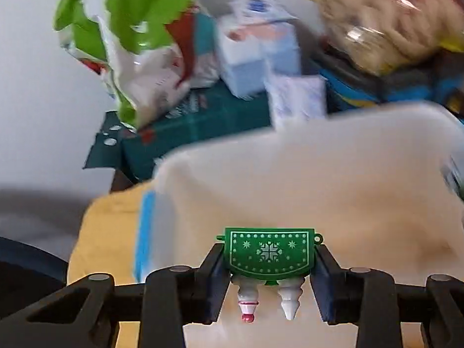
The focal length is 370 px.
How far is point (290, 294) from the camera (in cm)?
13.3
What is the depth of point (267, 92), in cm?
51.6
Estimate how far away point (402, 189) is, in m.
0.381
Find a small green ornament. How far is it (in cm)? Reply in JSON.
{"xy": [265, 254], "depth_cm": 13.2}
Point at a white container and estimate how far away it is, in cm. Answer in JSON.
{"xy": [361, 176], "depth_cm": 37.0}
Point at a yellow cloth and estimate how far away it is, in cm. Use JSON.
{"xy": [108, 232], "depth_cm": 45.3}
